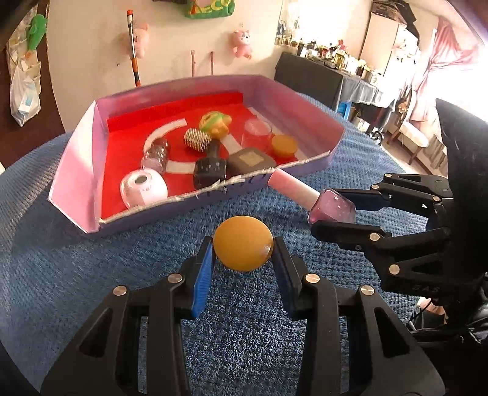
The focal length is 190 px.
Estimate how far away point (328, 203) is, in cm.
13.9
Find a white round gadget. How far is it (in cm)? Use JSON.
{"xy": [143, 187], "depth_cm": 15.5}
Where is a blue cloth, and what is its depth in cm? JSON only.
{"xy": [122, 274], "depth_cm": 12.8}
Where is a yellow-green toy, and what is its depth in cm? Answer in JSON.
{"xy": [215, 123], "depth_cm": 23.9}
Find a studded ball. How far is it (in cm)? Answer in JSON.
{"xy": [197, 140], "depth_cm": 23.0}
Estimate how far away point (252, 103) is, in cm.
35.8
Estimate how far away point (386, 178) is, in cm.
14.4
